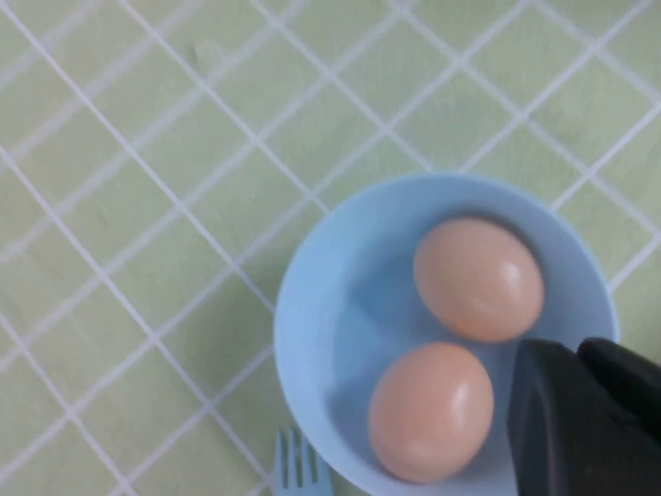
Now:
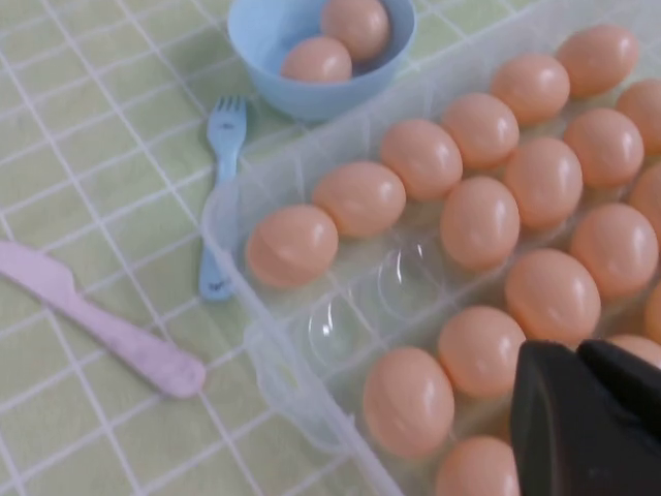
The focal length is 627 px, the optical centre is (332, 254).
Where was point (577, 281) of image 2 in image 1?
out of view
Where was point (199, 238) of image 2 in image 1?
out of view
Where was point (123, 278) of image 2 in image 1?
out of view
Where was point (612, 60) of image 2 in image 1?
out of view
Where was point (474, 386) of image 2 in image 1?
out of view
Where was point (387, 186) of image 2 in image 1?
out of view
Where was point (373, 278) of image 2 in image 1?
out of view
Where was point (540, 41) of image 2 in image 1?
out of view
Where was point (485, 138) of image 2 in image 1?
out of view
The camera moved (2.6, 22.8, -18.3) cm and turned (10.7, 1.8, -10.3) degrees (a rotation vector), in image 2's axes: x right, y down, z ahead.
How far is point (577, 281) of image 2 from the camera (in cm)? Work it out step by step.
Match in image 1: out of view, so can't triangulate
Depth: about 31.4 cm
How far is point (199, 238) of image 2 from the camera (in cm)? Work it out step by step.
Match in image 1: out of view, so can't triangulate
Depth: about 37.7 cm
